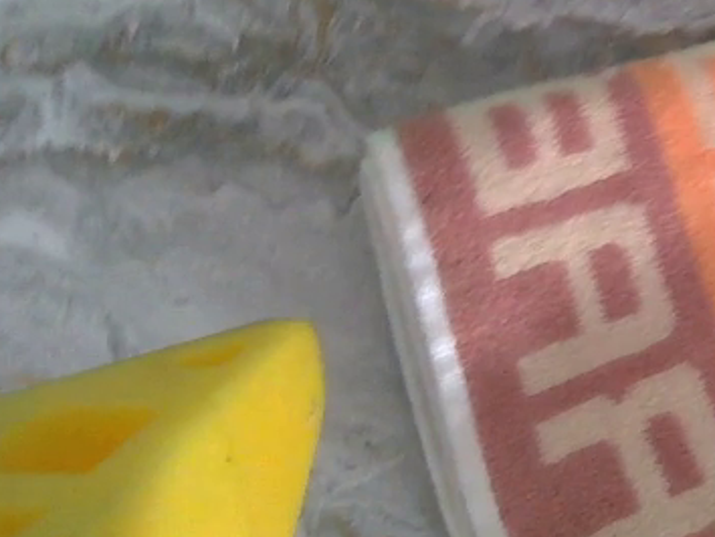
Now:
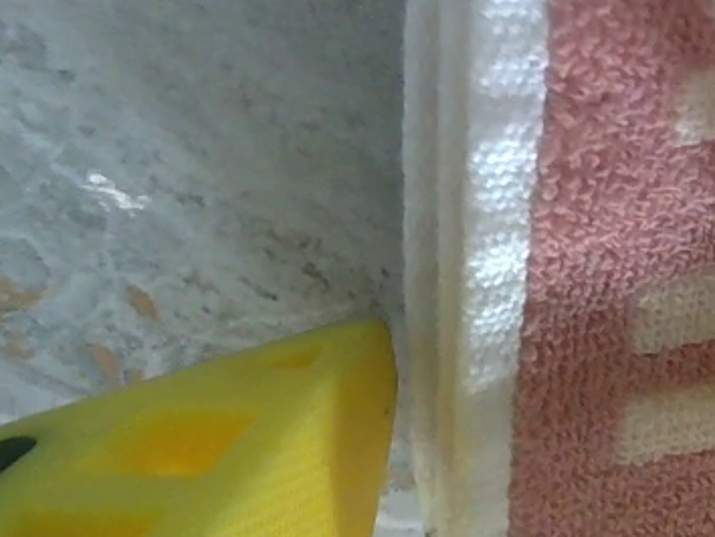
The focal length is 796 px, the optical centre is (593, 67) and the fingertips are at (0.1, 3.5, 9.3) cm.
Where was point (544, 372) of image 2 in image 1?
[485, 410]
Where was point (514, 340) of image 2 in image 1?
[463, 392]
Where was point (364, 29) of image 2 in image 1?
[365, 306]
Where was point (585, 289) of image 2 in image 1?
[488, 359]
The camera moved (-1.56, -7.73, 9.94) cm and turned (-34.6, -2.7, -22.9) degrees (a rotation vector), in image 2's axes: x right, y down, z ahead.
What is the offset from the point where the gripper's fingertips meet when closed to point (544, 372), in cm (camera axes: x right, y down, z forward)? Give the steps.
Same point in image 1: (485, 410)
Lens distortion: small
With the camera's turn undone = (485, 410) rotated by (34.6, 2.7, 22.9) degrees = (504, -138)
Disparity in y = -138 - 372 = -510 px
Pixels from centre = -138 - 67 = -205 px
Depth = (focal length * move down - pixels from centre * move ahead) / disparity = (796 * (-7.73) - (-205) * 9.94) / (-510) = (-6153.08 - (-2037.7)) / (-510) = -4115.38 / (-510) = 8.1 cm
Right of the camera = (x - centre x) * depth / focal length = (544 - 593) * 8.1 / 796 = -0.5 cm
Down from the camera = (y - centre y) * depth / focal length = (372 - 67) * 8.1 / 796 = 3.1 cm
From the fingertips = (right, down, depth) - fingertips = (-0.5, 3.1, 8.1) - (0.1, 3.5, 9.3) = (-0.6, -0.4, -1.2) cm
Is that point where the fingertips would close? yes
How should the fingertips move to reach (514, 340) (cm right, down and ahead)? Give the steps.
Same point in image 1: (463, 392)
Lens distortion: small
With the camera's turn undone = (463, 392) rotated by (34.6, 2.7, 22.9) degrees = (489, -162)
Disparity in y = -162 - 340 = -502 px
Pixels from centre = -162 - 67 = -229 px
Depth = (focal length * move down - pixels from centre * move ahead) / disparity = (796 * (-7.73) - (-229) * 9.94) / (-502) = (-6153.08 - (-2276.26)) / (-502) = -3876.82 / (-502) = 7.7 cm
Right of the camera = (x - centre x) * depth / focal length = (514 - 593) * 7.7 / 796 = -0.8 cm
Down from the camera = (y - centre y) * depth / focal length = (340 - 67) * 7.7 / 796 = 2.6 cm
From the fingertips = (right, down, depth) - fingertips = (-0.8, 2.6, 7.7) - (0.1, 3.5, 9.3) = (-0.9, -0.9, -1.6) cm
Is that point where the fingertips would close? maybe
